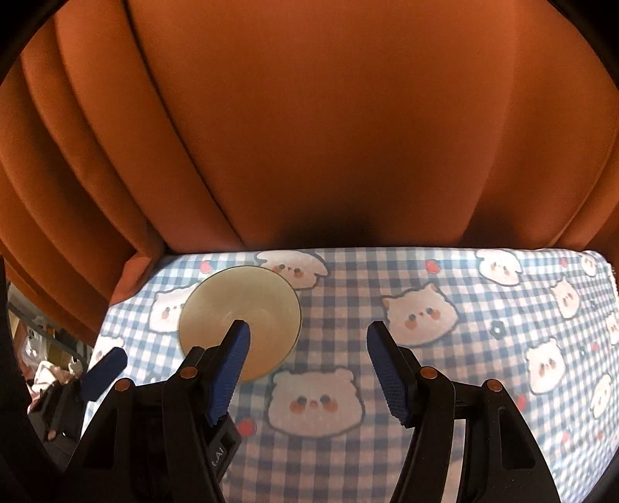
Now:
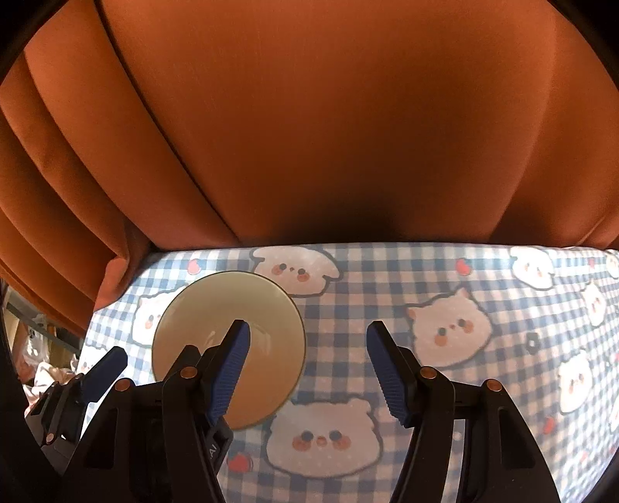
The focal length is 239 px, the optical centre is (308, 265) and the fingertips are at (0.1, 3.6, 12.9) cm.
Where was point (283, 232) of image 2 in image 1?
[283, 236]
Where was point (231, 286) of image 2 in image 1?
[243, 278]
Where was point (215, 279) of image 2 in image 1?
[228, 272]
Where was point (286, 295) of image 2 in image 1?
[288, 285]
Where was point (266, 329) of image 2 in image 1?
[271, 311]
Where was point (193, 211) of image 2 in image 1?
[208, 219]
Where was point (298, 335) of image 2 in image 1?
[295, 318]
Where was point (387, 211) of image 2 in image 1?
[370, 219]
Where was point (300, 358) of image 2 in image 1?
[295, 336]
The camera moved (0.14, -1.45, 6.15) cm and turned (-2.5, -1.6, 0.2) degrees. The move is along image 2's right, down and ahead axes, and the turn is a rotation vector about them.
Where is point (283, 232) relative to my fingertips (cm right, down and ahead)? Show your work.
Match in image 1: (283, 236)
Lens distortion: small
With the camera's turn undone = (283, 236) rotated by (2.5, 1.6, -0.2) degrees = (289, 226)
Disparity in x = 289 − 283 = 6 px, too small to triangulate
Estimated depth ≈ 27.7 cm
Right of the camera = (x − centre x) × depth / focal length = (283 − 308) × 27.7 / 239 = -2.9 cm
Down from the camera = (y − centre y) × depth / focal length = (232 − 265) × 27.7 / 239 = -3.8 cm
From the fingertips = (right, down, depth) − fingertips = (-2.9, -3.8, 27.7) − (0.1, 3.6, 12.9) = (-3.0, -7.4, 14.8) cm
Between the fingers? no
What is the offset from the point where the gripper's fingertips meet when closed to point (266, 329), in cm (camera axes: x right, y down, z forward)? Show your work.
Match in image 1: (271, 311)
Lens distortion: small
With the camera's turn undone = (271, 311) rotated by (2.5, 1.6, -0.2) degrees = (278, 300)
Disparity in y = 300 − 329 = -29 px
Pixels from centre = 300 − 265 = 35 px
Depth = (focal length × move down − pixels from centre × move ahead) / disparity = (239 × (-1.45) − 35 × 6.15) / (-29) = (-346.55 − 215.25) / (-29) = -561.8 / (-29) = 19.4 cm
Right of the camera ≈ -3.5 cm
Down from the camera ≈ 5.4 cm
From the fingertips = (right, down, depth) − fingertips = (-3.5, 5.4, 19.4) − (0.1, 3.6, 12.9) = (-3.6, 1.8, 6.5) cm
Between the fingers? no
